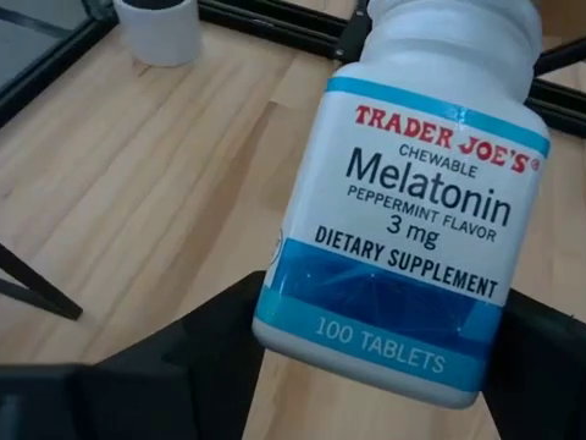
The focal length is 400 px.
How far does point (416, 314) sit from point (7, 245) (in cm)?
42.6

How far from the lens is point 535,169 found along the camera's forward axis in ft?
0.24

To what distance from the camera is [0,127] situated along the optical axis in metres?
0.46

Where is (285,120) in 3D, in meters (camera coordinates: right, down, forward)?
(-0.009, -0.123, 0.494)

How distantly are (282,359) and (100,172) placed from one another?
0.903 ft

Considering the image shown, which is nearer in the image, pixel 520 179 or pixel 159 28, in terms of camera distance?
pixel 520 179

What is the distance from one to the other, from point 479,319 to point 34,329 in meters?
0.38

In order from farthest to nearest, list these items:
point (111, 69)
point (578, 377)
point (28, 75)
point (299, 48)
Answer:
1. point (299, 48)
2. point (111, 69)
3. point (28, 75)
4. point (578, 377)

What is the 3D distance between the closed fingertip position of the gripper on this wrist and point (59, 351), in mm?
326

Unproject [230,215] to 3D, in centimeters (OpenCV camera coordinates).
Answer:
(-6.4, -0.4, 41.7)

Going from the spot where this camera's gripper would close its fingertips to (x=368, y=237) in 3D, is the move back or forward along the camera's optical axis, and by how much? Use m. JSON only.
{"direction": "back", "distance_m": 0.033}

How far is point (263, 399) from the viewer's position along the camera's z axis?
32.5 centimetres

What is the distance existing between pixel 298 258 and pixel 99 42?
59.4 centimetres

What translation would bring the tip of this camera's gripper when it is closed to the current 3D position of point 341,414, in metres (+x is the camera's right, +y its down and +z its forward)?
(0.019, 0.140, 0.211)

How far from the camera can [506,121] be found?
7.2 cm

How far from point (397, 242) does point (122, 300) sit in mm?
344

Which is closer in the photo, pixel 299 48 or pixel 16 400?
pixel 16 400

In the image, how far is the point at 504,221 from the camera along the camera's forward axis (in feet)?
0.24

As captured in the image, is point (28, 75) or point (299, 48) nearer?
point (28, 75)

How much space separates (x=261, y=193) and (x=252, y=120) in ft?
0.36

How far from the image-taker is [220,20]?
1.931ft

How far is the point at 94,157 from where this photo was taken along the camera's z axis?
44.9 centimetres

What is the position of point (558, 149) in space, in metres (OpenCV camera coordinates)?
(0.356, -0.094, 0.496)

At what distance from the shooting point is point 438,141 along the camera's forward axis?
0.07m

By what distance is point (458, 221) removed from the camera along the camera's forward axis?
7.2 centimetres

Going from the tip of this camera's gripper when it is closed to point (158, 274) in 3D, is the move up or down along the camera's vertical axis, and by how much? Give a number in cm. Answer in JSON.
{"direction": "down", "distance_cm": 3.1}

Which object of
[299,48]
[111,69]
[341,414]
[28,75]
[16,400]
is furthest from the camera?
[299,48]
